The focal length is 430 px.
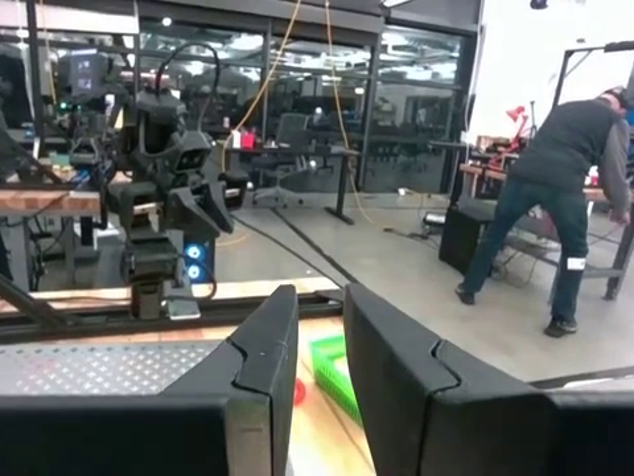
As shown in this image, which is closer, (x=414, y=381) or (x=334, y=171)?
(x=414, y=381)

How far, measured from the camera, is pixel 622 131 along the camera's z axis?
8.365 ft

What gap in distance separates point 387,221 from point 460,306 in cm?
209.8

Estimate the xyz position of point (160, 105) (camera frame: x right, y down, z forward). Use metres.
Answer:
(-0.207, -0.175, 0.553)

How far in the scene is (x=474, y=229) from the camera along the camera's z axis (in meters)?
3.488

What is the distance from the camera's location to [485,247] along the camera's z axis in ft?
9.763

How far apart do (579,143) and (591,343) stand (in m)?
1.186

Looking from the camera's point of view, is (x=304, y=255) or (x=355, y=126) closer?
(x=304, y=255)

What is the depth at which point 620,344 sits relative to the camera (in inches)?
105.61

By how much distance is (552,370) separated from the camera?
233.7 cm

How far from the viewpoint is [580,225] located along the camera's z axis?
8.612 ft

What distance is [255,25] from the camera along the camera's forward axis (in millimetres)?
4480

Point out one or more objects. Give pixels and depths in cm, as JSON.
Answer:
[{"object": "person", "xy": [562, 187], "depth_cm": 261.4}]

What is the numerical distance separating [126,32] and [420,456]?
464.7 cm

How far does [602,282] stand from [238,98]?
12.581 feet

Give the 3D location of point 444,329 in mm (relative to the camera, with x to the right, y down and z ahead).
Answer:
(763, 552, 2653)

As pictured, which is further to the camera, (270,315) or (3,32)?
(3,32)

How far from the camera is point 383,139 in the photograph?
5.335 metres
